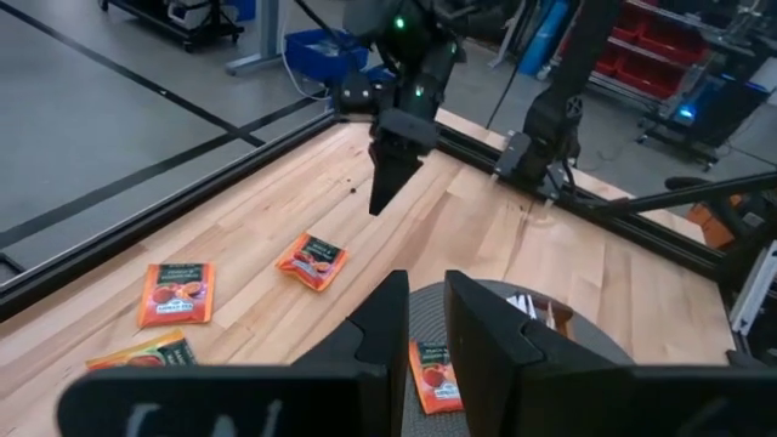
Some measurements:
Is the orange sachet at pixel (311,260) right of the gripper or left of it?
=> I'm going with left.
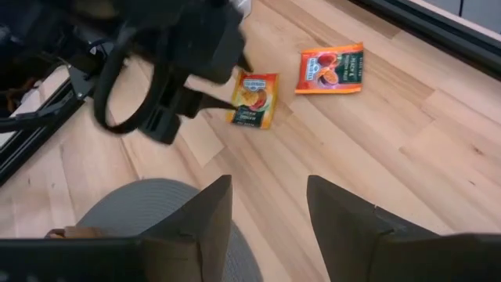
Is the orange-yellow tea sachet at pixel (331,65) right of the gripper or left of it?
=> I'm going with right.
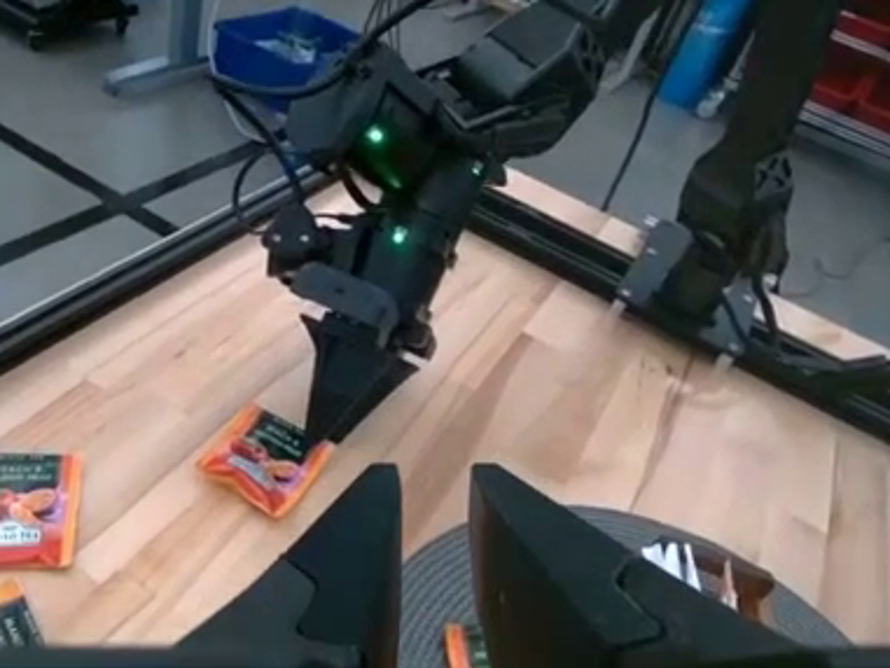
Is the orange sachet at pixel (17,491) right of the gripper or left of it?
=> I'm going with left.
